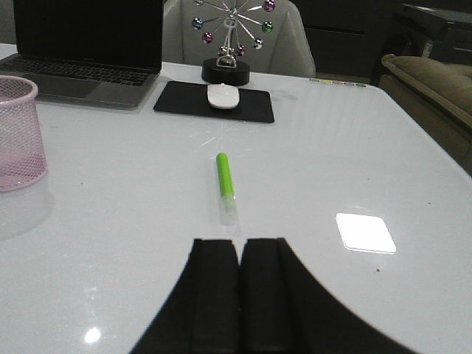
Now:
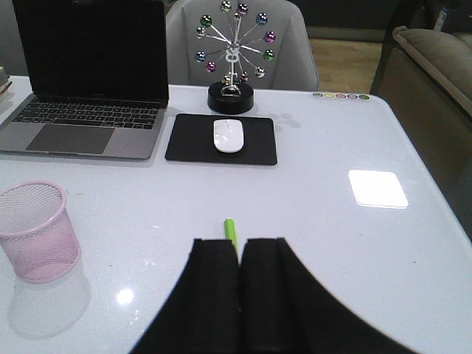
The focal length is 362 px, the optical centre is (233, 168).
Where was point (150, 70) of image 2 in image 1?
[144, 34]
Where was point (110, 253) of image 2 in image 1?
[82, 174]
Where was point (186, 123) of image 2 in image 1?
[178, 86]
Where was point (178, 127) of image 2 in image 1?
[169, 89]
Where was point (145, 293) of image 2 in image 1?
[120, 210]
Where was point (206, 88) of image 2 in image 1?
[201, 66]
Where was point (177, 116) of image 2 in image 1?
[168, 82]
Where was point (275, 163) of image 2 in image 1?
[272, 121]
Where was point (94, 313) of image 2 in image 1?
[56, 222]
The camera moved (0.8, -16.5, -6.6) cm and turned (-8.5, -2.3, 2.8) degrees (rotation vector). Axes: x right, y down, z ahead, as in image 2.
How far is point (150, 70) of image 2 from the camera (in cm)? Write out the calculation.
In image 1: (144, 34)
Lens distortion: small
Corrected for the turn = (144, 34) rotated by (8.5, 2.3, -2.8) degrees = (146, -25)
Parallax in y = -25 − 70 = -95 px
Pixels from centre = -25 − 168 = -193 px
Depth = (focal length × move down − pixels from centre × move ahead) ÷ parallax = (362 × (-16.5) − (-193) × (-6.6)) ÷ (-95) = (-5973 − 1273.8) ÷ (-95) = -7246.8 ÷ (-95) = 76.3 cm
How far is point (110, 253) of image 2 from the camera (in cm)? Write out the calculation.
In image 1: (82, 174)
Lens distortion: small
Corrected for the turn = (82, 174) rotated by (8.5, 2.3, -2.8) degrees = (97, 127)
Parallax in y = 127 − 253 = -126 px
Pixels from centre = 127 − 168 = -41 px
Depth = (focal length × move down − pixels from centre × move ahead) ÷ parallax = (362 × (-16.5) − (-41) × (-6.6)) ÷ (-126) = (-5973 − 270.6) ÷ (-126) = -6243.6 ÷ (-126) = 49.6 cm
